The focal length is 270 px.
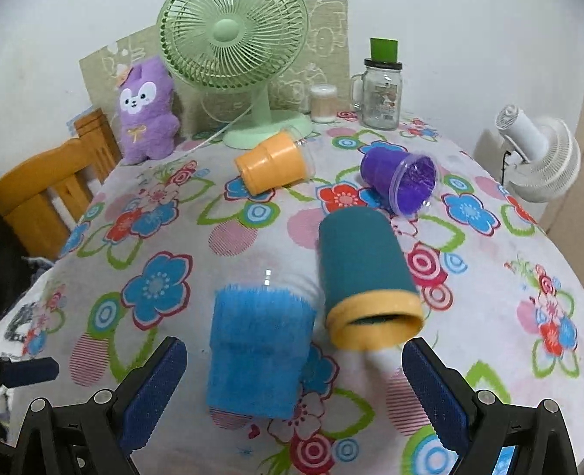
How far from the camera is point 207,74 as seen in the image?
322 millimetres

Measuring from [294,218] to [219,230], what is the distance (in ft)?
0.28

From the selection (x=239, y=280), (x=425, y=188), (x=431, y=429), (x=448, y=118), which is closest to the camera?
(x=431, y=429)

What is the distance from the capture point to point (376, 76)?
1.351 ft

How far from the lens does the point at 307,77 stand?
1.701 ft

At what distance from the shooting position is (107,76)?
0.41m

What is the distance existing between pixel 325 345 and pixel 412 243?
0.459 ft

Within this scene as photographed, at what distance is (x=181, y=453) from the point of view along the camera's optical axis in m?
0.13

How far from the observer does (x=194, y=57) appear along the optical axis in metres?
0.30

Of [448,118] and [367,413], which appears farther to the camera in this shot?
[448,118]

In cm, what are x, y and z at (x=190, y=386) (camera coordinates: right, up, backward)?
(-7.7, -11.0, -16.7)

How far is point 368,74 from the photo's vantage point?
419mm

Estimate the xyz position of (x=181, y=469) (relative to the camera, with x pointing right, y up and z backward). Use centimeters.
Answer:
(-7.7, -15.6, -11.8)

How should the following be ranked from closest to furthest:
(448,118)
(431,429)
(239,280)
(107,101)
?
(431,429) < (239,280) < (107,101) < (448,118)

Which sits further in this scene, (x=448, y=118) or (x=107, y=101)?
(x=448, y=118)

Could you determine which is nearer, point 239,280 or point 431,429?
point 431,429

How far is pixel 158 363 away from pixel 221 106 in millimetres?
582

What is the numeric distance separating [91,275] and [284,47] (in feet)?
1.30

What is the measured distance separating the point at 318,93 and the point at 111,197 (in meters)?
0.44

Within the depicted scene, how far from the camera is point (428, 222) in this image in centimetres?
27.3

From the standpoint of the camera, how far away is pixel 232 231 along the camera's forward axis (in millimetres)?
289

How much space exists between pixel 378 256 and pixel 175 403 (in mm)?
183

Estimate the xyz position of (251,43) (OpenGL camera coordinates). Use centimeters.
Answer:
(-5.5, 26.5, -28.8)
